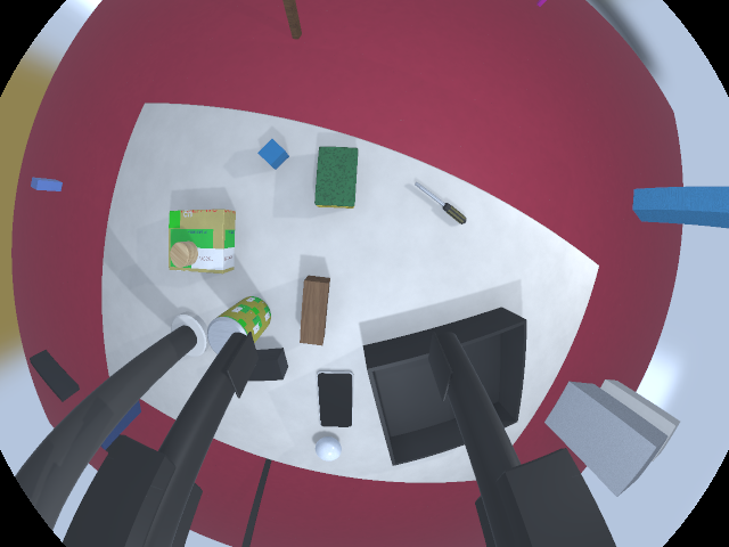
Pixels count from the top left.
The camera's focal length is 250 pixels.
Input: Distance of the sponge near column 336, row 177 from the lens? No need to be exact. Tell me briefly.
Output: 0.36 metres, roughly.
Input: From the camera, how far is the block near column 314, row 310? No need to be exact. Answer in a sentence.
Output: It's about 0.38 metres away.
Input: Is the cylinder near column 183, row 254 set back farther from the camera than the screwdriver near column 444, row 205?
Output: No.
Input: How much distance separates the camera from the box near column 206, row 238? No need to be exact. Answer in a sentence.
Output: It's 0.34 metres away.
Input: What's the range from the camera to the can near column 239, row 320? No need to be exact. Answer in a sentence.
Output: Its depth is about 0.31 metres.
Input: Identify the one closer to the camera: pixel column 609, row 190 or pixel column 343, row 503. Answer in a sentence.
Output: Pixel column 609, row 190 is nearer.
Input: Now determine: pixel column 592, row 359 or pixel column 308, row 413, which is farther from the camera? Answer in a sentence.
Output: Pixel column 592, row 359 lies farther out.
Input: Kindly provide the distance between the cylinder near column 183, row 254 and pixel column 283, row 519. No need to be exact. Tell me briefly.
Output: Around 2.80 metres.
